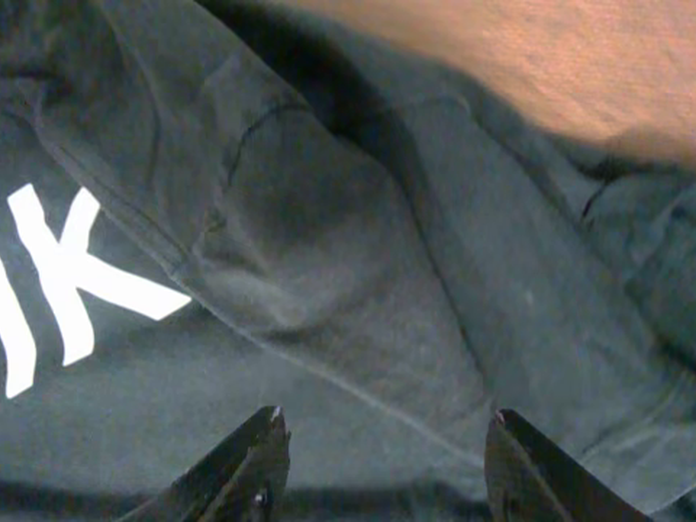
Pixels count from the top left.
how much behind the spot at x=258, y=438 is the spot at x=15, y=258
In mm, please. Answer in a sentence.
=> The distance from the camera to the spot at x=15, y=258 exceeds that to the spot at x=258, y=438 by 136 mm.
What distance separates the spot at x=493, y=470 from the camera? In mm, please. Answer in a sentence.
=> The photo places the spot at x=493, y=470 at a depth of 90 mm.
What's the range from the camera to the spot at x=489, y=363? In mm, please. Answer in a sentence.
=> The spot at x=489, y=363 has a depth from the camera of 181 mm.
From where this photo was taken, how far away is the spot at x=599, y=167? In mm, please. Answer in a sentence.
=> The z-distance from the camera to the spot at x=599, y=167 is 170 mm.
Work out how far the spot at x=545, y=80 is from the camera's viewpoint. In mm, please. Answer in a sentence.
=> The spot at x=545, y=80 has a depth from the camera of 170 mm.
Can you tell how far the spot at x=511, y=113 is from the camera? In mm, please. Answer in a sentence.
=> By my estimate, the spot at x=511, y=113 is 176 mm from the camera.
